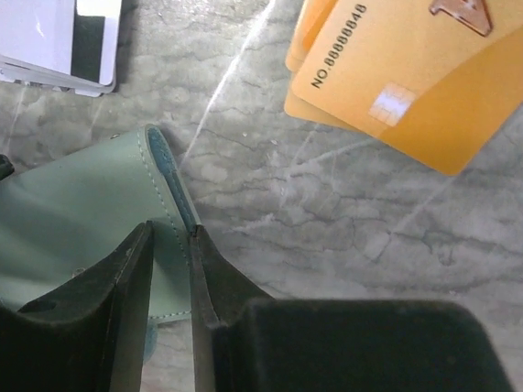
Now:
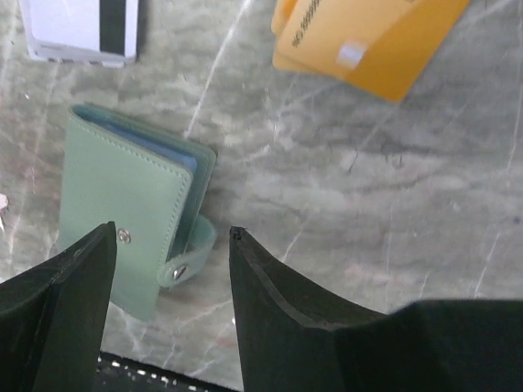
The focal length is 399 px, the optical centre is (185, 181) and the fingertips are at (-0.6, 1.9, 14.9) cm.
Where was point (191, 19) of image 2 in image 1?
[185, 44]
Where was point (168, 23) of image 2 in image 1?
[156, 47]
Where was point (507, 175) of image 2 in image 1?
out of view
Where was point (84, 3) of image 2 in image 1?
[57, 15]
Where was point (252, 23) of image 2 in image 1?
[261, 54]
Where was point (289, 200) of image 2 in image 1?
[294, 287]
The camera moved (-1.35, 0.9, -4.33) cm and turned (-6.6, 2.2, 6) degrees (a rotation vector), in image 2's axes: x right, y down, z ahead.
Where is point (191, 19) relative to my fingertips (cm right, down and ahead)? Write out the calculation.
In image 1: (185, 44)
Lens distortion: small
Corrected for the turn = (185, 44) rotated by (6.6, -2.2, -6) degrees = (152, -8)
Shift in x = 152 - 191 = -39 px
Pixels from centre = 152 - 185 = -33 px
Depth = (focal length * move right - pixels from centre * move ahead) / shift = (399 * (-1.35) - (-33) * (-4.33)) / (-39) = (-538.65 - 142.89) / (-39) = -681.54 / (-39) = 17.5 cm
Right of the camera = (x - centre x) * depth / focal length = (191 - 185) * 17.5 / 399 = 0.3 cm
Down from the camera = (y - centre y) * depth / focal length = (19 - 181) * 17.5 / 399 = -7.1 cm
From the fingertips = (right, down, depth) - fingertips = (0.3, -7.1, 17.5) - (-0.6, 1.9, 14.9) = (0.9, -9.0, 2.6) cm
Would the fingertips close on that exact spot? no
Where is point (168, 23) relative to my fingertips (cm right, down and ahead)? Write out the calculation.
In image 1: (156, 47)
Lens distortion: small
Corrected for the turn = (156, 47) rotated by (6.6, -2.2, -6) degrees = (122, -2)
Shift in x = 122 - 168 = -46 px
Pixels from centre = 122 - 185 = -63 px
Depth = (focal length * move right - pixels from centre * move ahead) / shift = (399 * (-1.35) - (-63) * (-4.33)) / (-46) = (-538.65 - 272.79) / (-46) = -811.44 / (-46) = 17.6 cm
Right of the camera = (x - centre x) * depth / focal length = (168 - 185) * 17.6 / 399 = -0.7 cm
Down from the camera = (y - centre y) * depth / focal length = (23 - 181) * 17.6 / 399 = -7.0 cm
From the fingertips = (right, down, depth) - fingertips = (-0.7, -7.0, 17.6) - (-0.6, 1.9, 14.9) = (-0.1, -8.9, 2.7) cm
Would the fingertips close on that exact spot? no
